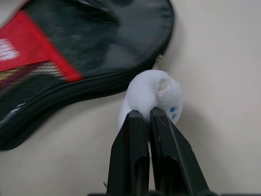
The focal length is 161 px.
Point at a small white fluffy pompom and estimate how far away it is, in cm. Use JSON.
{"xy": [153, 98], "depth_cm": 8.8}
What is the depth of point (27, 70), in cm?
15.8
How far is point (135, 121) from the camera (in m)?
0.07
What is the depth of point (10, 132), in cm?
14.8
